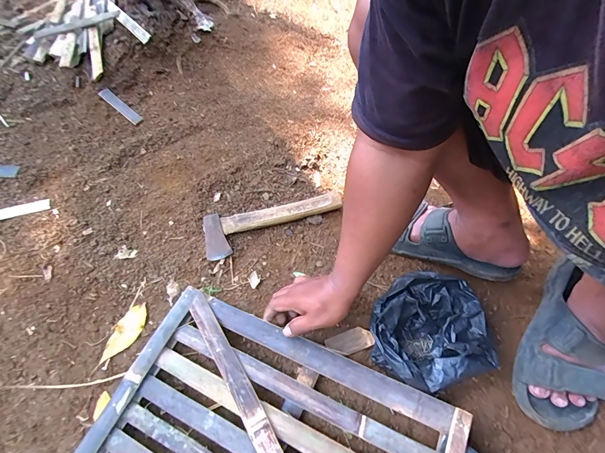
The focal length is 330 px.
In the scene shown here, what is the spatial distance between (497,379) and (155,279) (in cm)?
60.1

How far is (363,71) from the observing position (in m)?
0.314

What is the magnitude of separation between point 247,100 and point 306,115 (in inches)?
5.66

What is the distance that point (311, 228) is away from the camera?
63.8 centimetres

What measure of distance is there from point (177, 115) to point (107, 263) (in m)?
0.357

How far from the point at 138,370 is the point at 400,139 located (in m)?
0.484

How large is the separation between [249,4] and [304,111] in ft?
1.563

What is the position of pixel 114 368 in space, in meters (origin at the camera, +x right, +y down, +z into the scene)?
(-0.297, 0.225, 0.514)

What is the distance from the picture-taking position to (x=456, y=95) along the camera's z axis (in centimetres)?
26.2

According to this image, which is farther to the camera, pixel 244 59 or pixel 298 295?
pixel 244 59

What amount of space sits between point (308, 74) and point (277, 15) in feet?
0.924

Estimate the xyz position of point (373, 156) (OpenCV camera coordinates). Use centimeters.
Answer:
(7.9, -7.8, 36.1)

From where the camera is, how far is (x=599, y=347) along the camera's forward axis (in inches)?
18.31

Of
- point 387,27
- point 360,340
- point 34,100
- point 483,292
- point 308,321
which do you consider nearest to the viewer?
point 387,27

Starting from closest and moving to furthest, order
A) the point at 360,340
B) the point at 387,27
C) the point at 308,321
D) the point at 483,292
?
the point at 387,27
the point at 308,321
the point at 360,340
the point at 483,292

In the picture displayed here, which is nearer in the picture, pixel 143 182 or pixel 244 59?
pixel 143 182

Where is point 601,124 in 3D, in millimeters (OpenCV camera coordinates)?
(138, -47, 150)

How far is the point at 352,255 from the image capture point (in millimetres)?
437

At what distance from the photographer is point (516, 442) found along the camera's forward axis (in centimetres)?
46.9

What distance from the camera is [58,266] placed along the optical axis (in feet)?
1.980

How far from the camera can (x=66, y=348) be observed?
0.538 metres

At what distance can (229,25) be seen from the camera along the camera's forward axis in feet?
2.863

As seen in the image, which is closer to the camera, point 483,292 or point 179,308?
point 179,308
